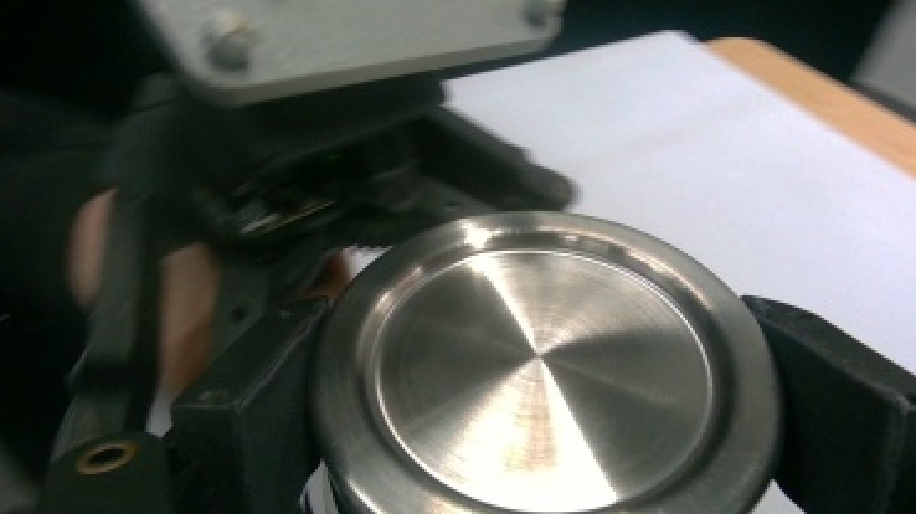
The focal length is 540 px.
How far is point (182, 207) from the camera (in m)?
0.110
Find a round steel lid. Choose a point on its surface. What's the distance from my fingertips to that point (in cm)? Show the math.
Where the fingertips would meet: at (525, 329), depth ≈ 11.2 cm
Round steel lid: at (547, 408), depth ≈ 7.5 cm
Forward = object depth − fingertip depth = 7.5 − 11.2 = -3.7 cm
Right of the fingertips ≈ 0.0 cm
Down from the fingertips ≈ 0.9 cm
Straight-line distance = √(forward² + right² + down²) = √((-3.7)² + 0.0² + 0.9²) = 3.8 cm
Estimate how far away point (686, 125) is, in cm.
42.0
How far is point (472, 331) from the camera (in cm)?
8.3
